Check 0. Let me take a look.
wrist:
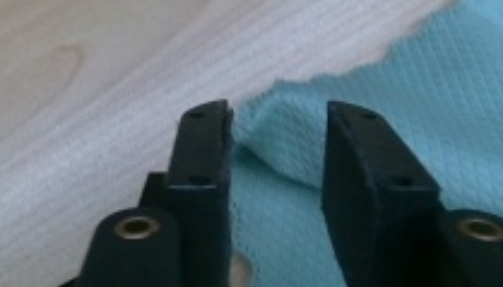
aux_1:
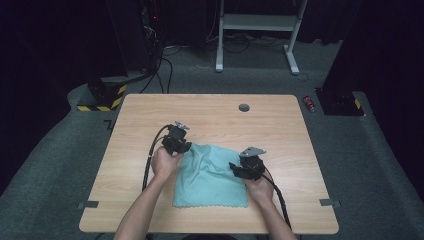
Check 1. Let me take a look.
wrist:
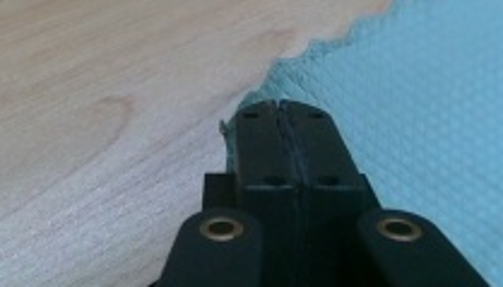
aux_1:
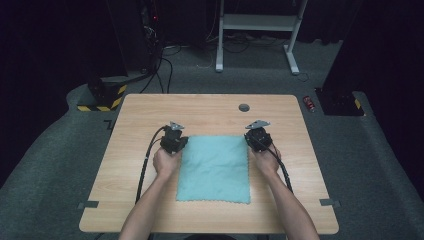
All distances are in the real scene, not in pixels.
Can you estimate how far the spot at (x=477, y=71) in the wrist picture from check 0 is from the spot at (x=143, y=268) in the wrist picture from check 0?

0.11 m.

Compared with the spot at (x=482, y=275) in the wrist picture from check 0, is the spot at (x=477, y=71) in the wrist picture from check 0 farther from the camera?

Yep.

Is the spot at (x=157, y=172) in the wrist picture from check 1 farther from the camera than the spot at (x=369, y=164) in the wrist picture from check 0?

Yep.

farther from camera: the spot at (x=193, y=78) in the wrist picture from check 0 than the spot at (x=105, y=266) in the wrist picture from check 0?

Yep.

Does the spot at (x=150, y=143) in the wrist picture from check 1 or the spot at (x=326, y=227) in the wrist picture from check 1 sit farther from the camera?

The spot at (x=150, y=143) in the wrist picture from check 1.

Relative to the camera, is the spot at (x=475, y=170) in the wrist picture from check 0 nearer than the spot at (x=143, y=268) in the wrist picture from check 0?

Nope.

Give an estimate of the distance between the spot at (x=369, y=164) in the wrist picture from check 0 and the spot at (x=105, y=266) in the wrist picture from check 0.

0.04 m.

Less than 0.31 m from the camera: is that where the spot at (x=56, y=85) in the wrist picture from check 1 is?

Yep.

